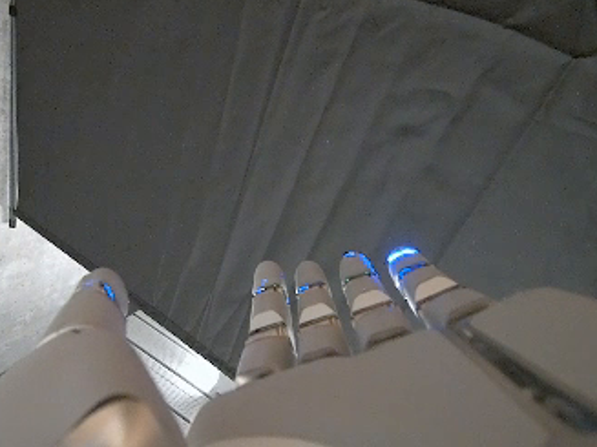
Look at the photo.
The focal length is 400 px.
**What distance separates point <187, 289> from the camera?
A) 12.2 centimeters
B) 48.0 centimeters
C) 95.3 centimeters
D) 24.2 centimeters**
C)

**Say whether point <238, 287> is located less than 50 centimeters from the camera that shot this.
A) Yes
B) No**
B)

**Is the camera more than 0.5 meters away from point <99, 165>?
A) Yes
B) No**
A)

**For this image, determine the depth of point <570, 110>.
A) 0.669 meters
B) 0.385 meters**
A)

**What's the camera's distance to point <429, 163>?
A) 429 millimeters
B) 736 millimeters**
B)

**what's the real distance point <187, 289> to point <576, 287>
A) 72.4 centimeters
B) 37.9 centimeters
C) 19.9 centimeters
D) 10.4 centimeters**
A)

